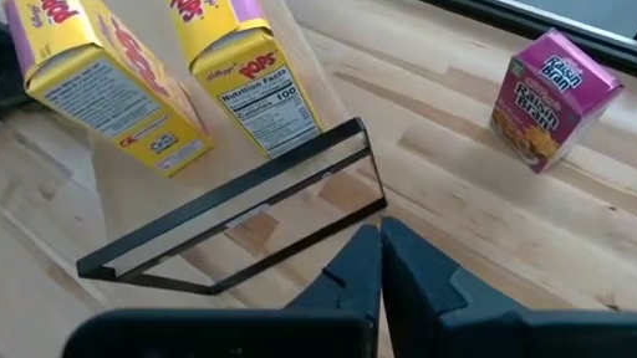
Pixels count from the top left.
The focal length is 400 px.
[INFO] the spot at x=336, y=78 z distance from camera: 47.4 cm
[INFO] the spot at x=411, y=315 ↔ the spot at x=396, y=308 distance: 1.1 cm
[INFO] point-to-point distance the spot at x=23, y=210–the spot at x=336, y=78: 42.3 cm
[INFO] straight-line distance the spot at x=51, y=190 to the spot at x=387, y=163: 41.9 cm
